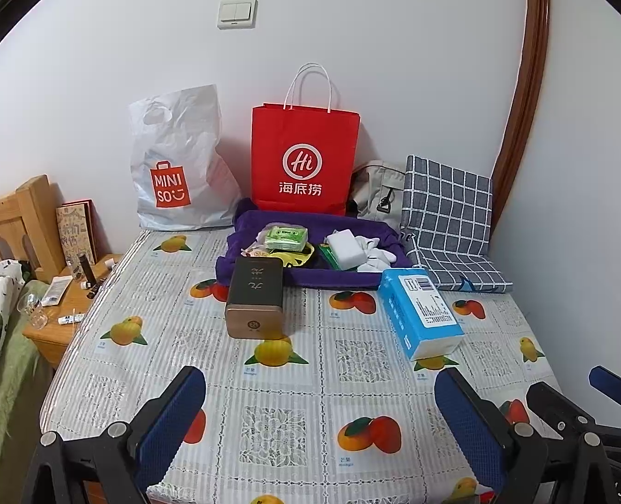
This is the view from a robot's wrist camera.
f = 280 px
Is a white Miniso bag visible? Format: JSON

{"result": true}

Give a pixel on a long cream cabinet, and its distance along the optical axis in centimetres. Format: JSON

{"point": null, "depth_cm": null}

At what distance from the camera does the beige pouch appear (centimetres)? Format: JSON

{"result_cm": 66.8}

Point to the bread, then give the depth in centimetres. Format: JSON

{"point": null, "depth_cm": null}

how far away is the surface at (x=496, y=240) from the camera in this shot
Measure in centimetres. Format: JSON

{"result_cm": 78.3}

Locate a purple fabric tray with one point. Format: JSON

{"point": [317, 278]}

